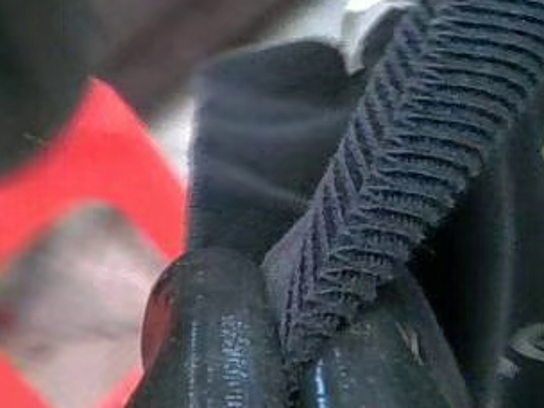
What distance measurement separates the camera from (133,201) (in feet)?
2.07

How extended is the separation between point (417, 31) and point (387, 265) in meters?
0.02

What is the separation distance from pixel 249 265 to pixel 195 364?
0.02 m

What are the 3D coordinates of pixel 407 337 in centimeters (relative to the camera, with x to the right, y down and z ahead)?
(1.1, 1.1, 6.2)

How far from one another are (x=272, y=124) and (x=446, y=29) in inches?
2.30

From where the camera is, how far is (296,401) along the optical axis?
0.198 ft

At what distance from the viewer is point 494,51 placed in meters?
0.06

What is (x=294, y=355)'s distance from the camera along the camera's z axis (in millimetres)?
62

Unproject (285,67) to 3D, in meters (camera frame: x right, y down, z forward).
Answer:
(0.002, -0.024, 0.128)

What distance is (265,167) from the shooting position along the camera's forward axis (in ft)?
0.36

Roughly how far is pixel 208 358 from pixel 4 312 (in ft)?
3.23

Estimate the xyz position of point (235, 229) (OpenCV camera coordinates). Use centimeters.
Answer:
(-0.6, 0.4, 10.8)

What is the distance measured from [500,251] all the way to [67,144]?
50.3cm

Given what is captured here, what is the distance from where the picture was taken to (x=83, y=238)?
39.59 inches

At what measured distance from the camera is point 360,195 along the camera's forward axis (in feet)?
0.21

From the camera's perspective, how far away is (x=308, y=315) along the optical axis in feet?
0.21

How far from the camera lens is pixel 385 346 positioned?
61 mm
